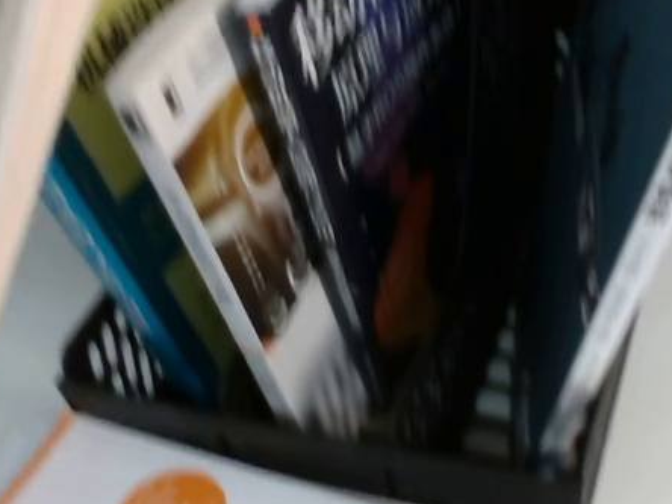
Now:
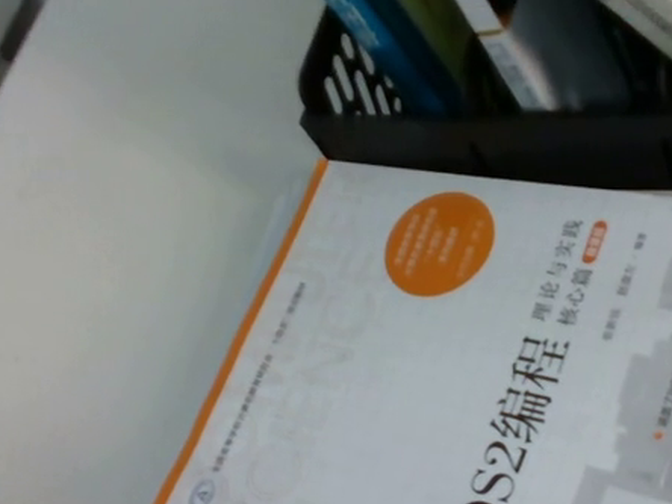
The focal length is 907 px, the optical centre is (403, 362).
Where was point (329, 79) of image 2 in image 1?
[93, 342]
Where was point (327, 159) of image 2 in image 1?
[75, 413]
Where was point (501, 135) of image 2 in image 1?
[247, 428]
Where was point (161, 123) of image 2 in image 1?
out of view
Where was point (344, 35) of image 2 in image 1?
[118, 309]
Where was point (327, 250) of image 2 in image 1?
[56, 503]
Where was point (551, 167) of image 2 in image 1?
[287, 463]
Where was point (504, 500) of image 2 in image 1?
out of view
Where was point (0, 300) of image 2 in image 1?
out of view
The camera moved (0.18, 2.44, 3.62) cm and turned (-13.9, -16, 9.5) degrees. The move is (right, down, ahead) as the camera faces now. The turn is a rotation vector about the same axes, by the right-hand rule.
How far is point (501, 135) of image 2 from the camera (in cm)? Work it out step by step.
Same point in image 1: (247, 428)
Lens distortion: small
Corrected for the turn = (247, 428) rotated by (13.9, 16, -9.5) degrees = (497, 210)
Parallax in y = 210 - 135 = 75 px
Pixels from centre = 210 - 362 = -152 px
Depth = (focal length * move down - pixels from centre * move ahead) / parallax = (907 * 2.44 - (-152) * 3.62) / 75 = (2213.08 - (-550.24)) / 75 = 2763.32 / 75 = 36.8 cm
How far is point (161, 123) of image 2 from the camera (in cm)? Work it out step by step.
Same point in image 1: out of view, so can't triangulate
Estimated depth ~ 57.3 cm
